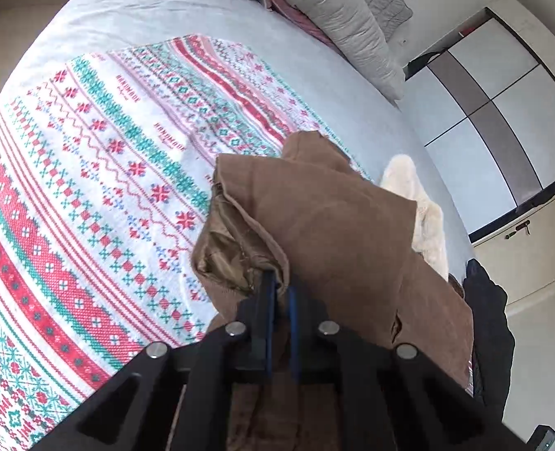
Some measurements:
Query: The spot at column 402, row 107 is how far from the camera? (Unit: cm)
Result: 213.3 centimetres
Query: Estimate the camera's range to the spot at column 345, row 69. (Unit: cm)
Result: 88.7 centimetres
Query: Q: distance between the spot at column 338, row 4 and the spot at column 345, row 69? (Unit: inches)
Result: 11.8 inches
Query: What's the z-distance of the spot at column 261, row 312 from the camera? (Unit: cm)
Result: 9.0 centimetres
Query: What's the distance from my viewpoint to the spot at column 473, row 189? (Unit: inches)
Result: 66.3 inches
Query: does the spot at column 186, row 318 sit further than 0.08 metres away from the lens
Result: Yes
